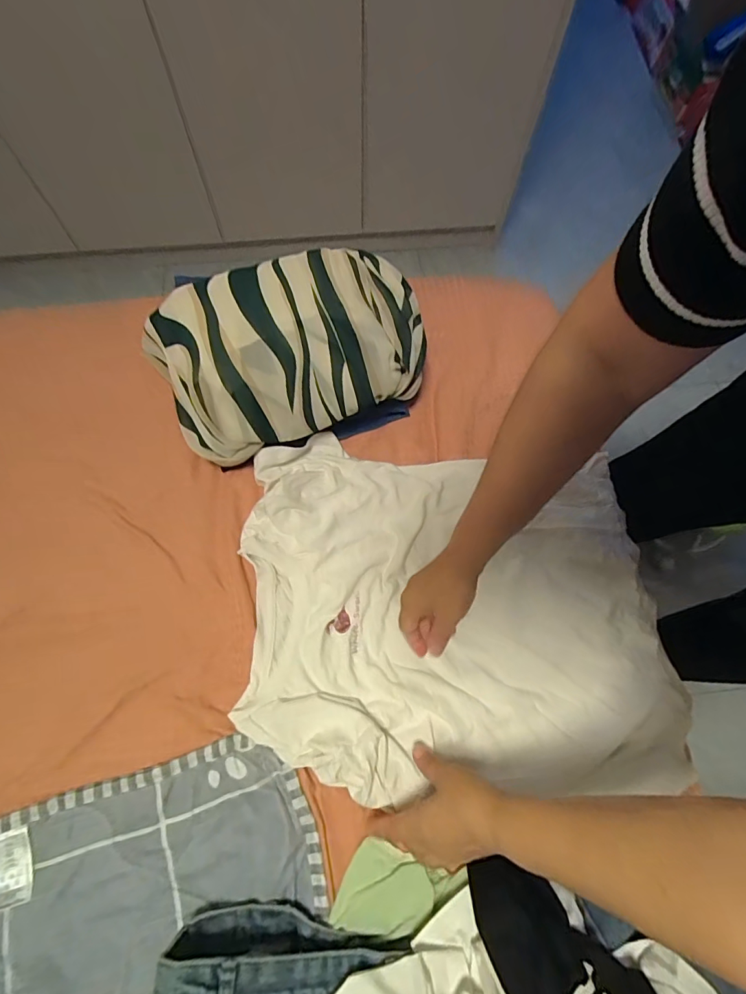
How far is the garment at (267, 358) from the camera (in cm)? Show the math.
Edge pixels: (171, 392), (417, 301)
Real size ≈ 34.0 cm
Apparent size = √((417 − 171)² + (392 − 301)²) = 262 px
Focal length ≈ 450 px
Distance = focal length × real size / apparent size = 450 × 34.0 / 262 = 58.4 cm
